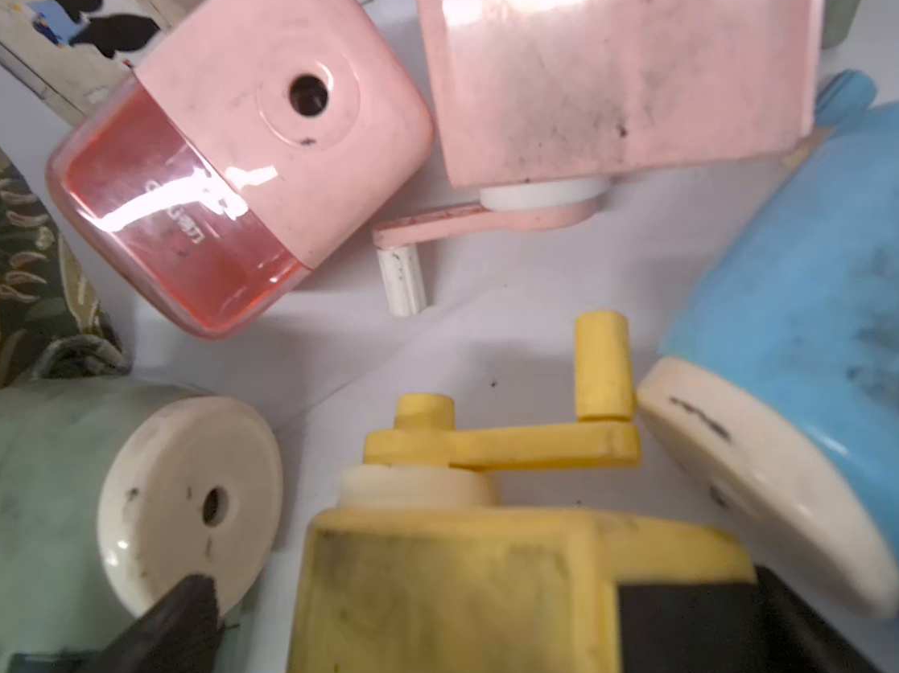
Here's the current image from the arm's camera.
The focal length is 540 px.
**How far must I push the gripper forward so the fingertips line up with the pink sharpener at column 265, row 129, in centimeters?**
5.6cm

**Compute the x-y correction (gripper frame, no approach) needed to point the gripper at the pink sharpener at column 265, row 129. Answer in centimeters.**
left by 4.3cm, up by 6.8cm

